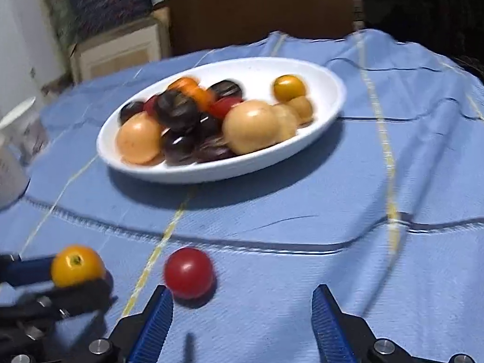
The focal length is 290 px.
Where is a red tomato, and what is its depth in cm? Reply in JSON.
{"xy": [188, 269], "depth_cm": 15.2}
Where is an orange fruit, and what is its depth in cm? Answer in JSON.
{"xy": [77, 265], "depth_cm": 14.9}
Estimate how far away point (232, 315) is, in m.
0.154
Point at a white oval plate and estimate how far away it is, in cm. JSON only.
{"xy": [255, 75], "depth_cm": 35.1}
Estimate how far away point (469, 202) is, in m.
0.164
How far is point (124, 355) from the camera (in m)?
0.073
